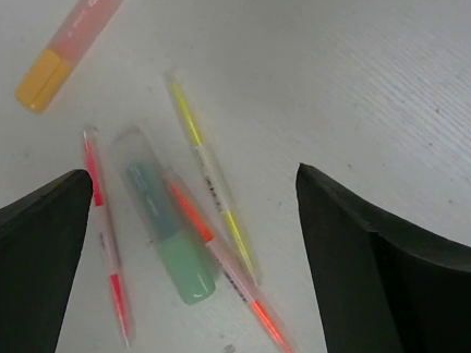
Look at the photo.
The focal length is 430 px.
In a sideways sweep starting at the far right edge of the camera view, does the gripper line up with the green marker located at x=134, y=159 before or after its current spot?

After

Would moving the orange marker located at x=241, y=281 rightward in the camera view bring it horizontally closer to the green marker located at x=134, y=159?

No

